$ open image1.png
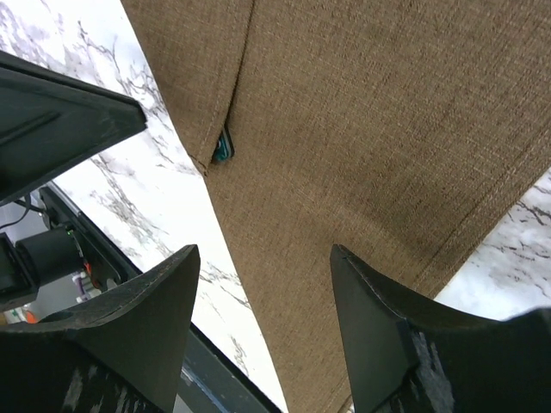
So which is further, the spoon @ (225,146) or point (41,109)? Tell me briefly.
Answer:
The spoon @ (225,146), I'd say.
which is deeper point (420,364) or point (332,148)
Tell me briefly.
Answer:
Point (332,148) is the more distant one.
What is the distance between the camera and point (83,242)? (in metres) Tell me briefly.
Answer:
Its depth is about 0.42m.
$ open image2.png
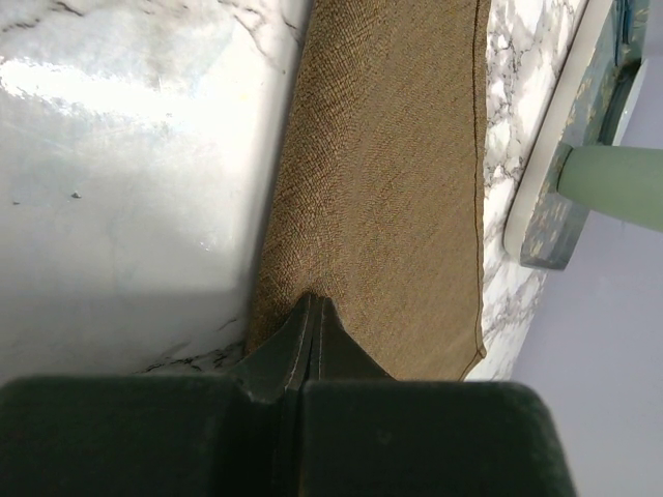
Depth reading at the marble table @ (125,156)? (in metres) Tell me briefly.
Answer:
It's 0.08m away.
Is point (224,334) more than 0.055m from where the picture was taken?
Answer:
Yes.
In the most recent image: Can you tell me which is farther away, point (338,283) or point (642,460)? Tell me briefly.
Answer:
The more distant is point (642,460).
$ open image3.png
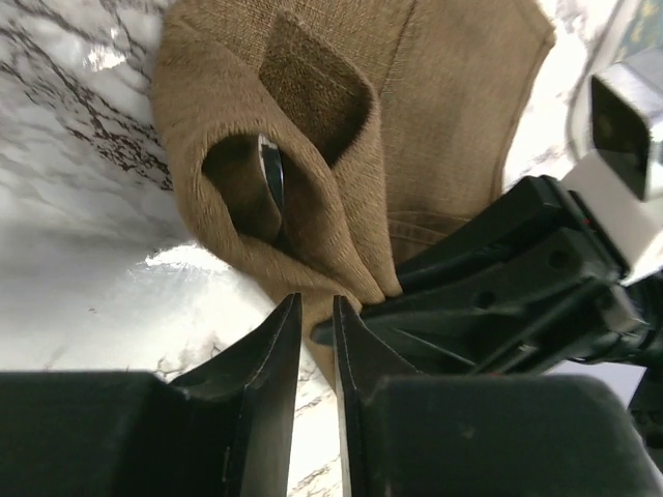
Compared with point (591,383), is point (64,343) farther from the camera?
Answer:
Yes.
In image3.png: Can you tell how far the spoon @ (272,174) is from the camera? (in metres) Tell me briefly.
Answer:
Its depth is about 0.16m.
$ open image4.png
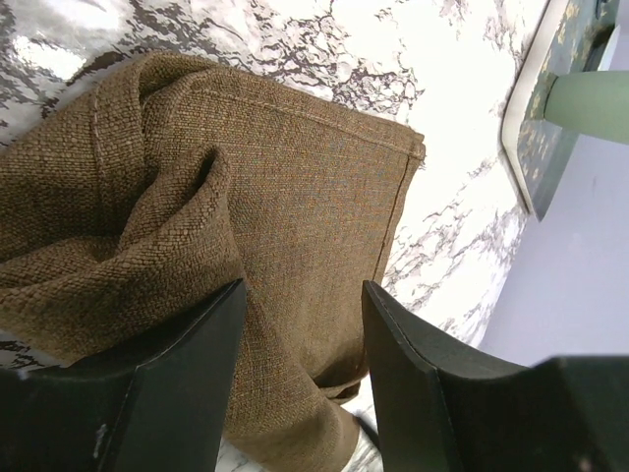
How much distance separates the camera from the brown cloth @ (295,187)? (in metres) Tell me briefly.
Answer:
Close to 0.16m.
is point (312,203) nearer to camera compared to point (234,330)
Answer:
No.
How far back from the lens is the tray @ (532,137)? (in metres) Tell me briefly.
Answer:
0.46m.
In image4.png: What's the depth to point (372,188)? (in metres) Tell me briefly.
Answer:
Close to 0.21m.
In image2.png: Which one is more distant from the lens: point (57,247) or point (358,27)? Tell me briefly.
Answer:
Point (358,27).
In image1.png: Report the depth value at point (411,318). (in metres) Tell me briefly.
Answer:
Estimated at 0.07m.
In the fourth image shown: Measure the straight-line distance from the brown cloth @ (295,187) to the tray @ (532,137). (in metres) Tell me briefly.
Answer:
Somewhere around 0.42m.
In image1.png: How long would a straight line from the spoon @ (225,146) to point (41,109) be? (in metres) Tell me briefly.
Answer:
The distance is about 0.10m.
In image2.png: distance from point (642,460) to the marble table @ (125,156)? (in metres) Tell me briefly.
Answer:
About 0.88m apart.
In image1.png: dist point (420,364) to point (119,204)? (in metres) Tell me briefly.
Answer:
~0.35m
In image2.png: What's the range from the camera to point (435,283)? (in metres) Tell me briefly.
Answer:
Its depth is about 0.25m.
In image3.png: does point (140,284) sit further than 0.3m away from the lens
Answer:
No.
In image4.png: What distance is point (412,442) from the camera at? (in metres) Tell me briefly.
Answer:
Estimated at 0.07m.
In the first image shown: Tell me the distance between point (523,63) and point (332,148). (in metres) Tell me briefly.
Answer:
approx 0.09m
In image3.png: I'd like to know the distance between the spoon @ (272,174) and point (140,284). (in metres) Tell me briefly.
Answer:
Around 0.07m.
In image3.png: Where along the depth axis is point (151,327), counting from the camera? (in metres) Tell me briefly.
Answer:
The depth is 0.16m.
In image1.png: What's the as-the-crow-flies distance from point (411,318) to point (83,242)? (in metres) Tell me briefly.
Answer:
Around 0.45m, point to point.
